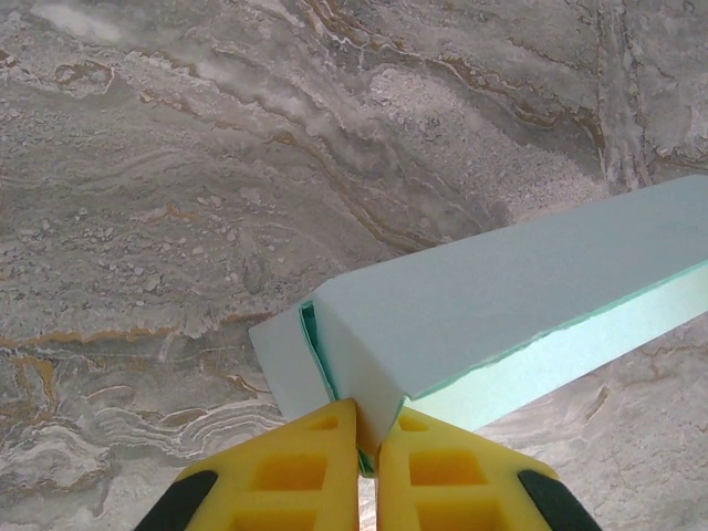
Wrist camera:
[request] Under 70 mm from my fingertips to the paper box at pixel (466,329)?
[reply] yep
